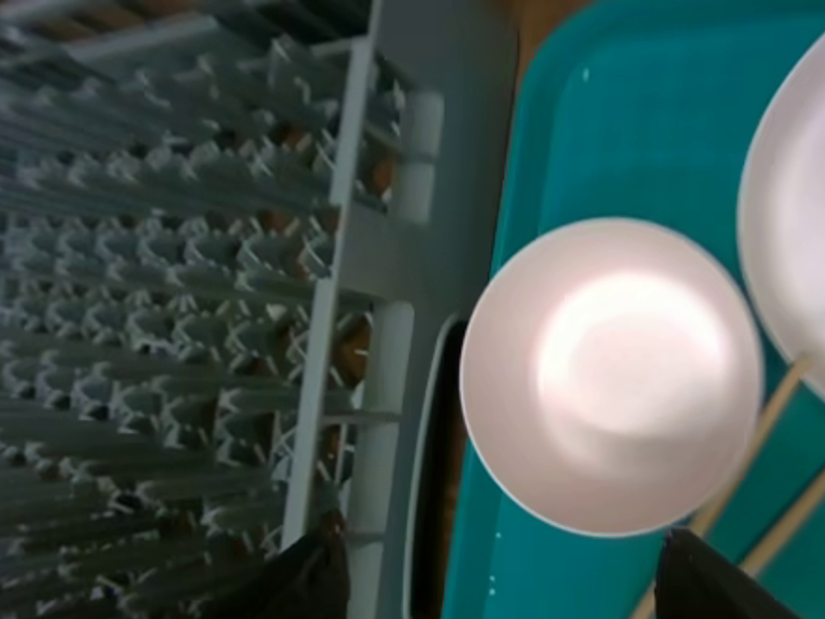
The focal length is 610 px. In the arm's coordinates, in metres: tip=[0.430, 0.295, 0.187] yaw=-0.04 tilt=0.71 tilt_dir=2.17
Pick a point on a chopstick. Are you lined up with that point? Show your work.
Chopstick: pixel (780, 533)
Spot straight below the gripper: (684, 473)
Offset right in the image ≈ 0.031 m
Offset up in the image ≈ -0.024 m
Image right, in the arm's axes = (cos(yaw), sin(yaw)) = (cos(-0.04), sin(-0.04)) = (0.999, -0.040)
Image up, in the arm's axes = (-sin(yaw), cos(yaw)) = (0.040, 0.999)
Move = offset right · image right + offset up · image up = 0.031 · (0.999, -0.040) + (-0.024) · (0.040, 0.999) = (0.030, -0.025) m
Goal = tip + move = (0.430, 0.295) + (0.030, -0.025) = (0.460, 0.270) m
Length of the move = √(0.030² + (-0.025)²) = 0.039 m
Lined up (within 0.02 m)? 0.039 ≥ 0.02, so no
